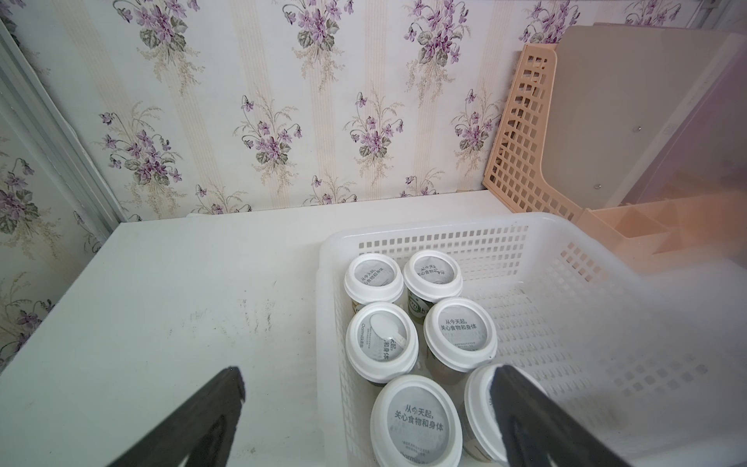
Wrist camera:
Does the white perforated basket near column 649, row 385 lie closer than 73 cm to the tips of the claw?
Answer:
Yes.
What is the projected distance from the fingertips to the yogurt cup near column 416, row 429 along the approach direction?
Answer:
0.054 m.
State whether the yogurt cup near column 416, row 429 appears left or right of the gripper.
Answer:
Right.
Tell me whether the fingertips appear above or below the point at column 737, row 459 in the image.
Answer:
Above.
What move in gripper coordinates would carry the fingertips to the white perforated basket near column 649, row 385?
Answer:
Right by 0.289 m, down by 0.166 m and forward by 0.109 m.
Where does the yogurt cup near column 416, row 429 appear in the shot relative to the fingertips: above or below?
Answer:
Below.
